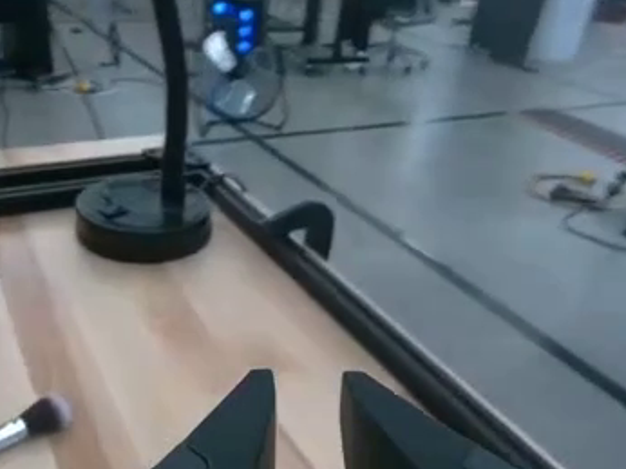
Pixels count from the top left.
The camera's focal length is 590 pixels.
How far vertically does the brush seen at (46, 419) sit from the gripper's forward line, in the gripper's own frame (millimeters)? Tell me briefly. Approximately 136 mm down.
Which way should the end effector shift to line up with the brush seen at (46, 419), left or right? Answer in a sentence. That's left.
Report the distance the brush seen at (46, 419) lies ahead of the fingertips along the gripper's heading. Report lengths in millimeters. Tell me briefly. The brush seen at (46, 419): 198 mm.
